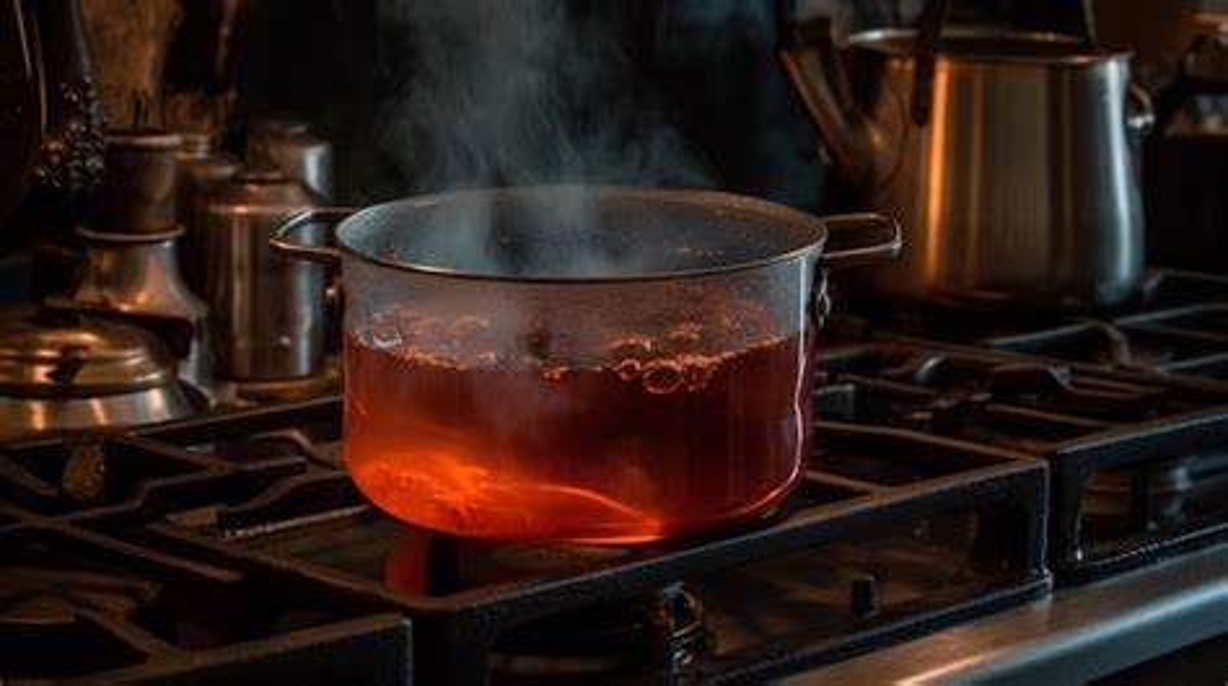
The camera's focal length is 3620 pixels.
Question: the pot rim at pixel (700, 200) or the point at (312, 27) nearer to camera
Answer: The pot rim at pixel (700, 200), I think.

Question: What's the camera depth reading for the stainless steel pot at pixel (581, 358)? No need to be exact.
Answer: Depth: 1.6 m.

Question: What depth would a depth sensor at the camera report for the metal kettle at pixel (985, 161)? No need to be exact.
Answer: Depth: 2.4 m.

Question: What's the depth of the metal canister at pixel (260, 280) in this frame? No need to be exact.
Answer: Approximately 2.2 m.

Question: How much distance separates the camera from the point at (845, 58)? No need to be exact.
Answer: 2.5 m.

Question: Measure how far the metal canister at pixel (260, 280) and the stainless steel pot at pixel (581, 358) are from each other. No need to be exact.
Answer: About 0.6 m apart.

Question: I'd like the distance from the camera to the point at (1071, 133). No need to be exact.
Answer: It's about 2.4 m away.

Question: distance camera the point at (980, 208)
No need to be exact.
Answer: 2.4 m.

